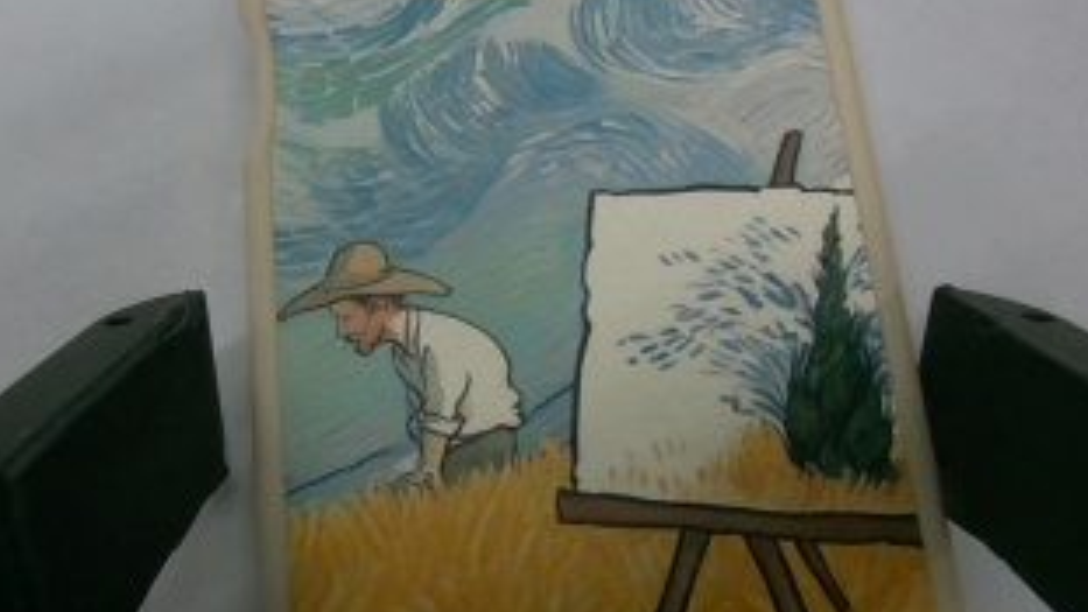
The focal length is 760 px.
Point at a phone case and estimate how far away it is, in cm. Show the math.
Location: (599, 480)
Edges: (253, 274), (889, 255)
Span in pixels = √((889 - 253)² + (274 - 255)²) = 636 px
True span ≈ 7.7 cm
Distance = focal length × true span / span in pixels = 760 × 7.7 / 636 = 9.2 cm
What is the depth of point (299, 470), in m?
0.09
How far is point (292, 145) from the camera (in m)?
0.10
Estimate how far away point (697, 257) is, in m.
0.10
